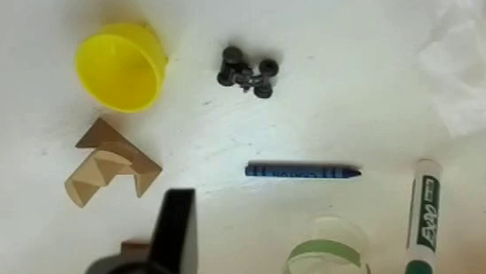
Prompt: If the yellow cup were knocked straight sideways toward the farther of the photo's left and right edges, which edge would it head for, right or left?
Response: right

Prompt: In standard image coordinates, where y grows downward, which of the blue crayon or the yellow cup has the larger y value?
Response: the blue crayon

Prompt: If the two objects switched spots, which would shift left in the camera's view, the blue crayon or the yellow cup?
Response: the blue crayon

